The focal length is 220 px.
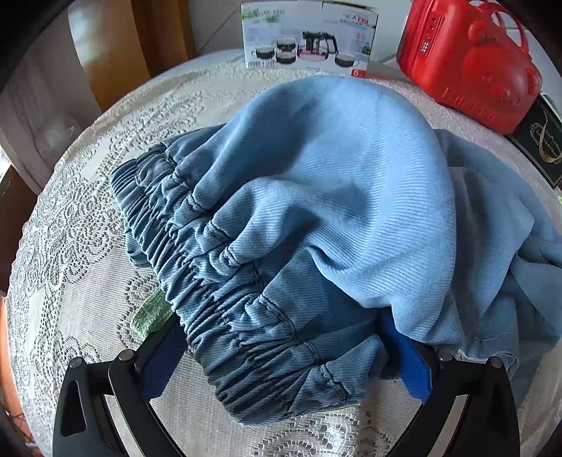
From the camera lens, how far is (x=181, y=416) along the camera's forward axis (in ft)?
0.27

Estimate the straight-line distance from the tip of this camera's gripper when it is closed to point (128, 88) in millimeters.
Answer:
744

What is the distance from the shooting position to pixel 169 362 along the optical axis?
0.07 meters

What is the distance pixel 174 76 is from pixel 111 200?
293 mm

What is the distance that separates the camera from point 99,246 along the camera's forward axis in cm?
12.6

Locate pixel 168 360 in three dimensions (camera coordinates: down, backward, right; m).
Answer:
(0.050, -0.073, -0.049)

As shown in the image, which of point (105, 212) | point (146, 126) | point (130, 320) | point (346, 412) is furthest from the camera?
point (146, 126)

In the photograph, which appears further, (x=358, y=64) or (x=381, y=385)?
(x=358, y=64)

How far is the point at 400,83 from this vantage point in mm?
240

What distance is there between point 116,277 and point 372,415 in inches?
7.13

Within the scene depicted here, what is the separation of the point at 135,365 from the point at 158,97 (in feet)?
1.17

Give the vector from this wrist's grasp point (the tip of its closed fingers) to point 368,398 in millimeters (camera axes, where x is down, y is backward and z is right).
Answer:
(46, 45, 45)

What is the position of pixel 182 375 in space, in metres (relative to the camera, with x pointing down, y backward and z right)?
(0.073, -0.093, -0.056)

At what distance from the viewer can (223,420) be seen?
0.08 metres

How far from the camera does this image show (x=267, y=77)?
23.8 cm

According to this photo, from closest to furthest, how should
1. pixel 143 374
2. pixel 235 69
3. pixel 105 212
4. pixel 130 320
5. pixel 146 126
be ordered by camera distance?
pixel 143 374, pixel 130 320, pixel 105 212, pixel 146 126, pixel 235 69

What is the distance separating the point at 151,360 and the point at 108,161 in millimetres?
237

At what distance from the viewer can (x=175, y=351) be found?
80 mm

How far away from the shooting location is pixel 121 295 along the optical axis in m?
0.11

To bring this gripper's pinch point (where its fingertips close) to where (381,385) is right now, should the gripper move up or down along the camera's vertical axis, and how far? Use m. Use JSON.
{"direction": "down", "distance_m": 0.042}

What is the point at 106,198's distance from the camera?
0.489 ft

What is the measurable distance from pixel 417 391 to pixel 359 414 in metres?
0.04

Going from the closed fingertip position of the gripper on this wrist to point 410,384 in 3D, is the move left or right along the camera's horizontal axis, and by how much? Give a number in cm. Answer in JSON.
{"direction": "right", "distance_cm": 5.2}

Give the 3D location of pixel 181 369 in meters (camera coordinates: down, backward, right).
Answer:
(0.070, -0.095, -0.057)

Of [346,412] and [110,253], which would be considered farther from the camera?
[110,253]

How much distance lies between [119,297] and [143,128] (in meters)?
0.21

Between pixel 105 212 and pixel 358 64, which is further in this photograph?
pixel 358 64
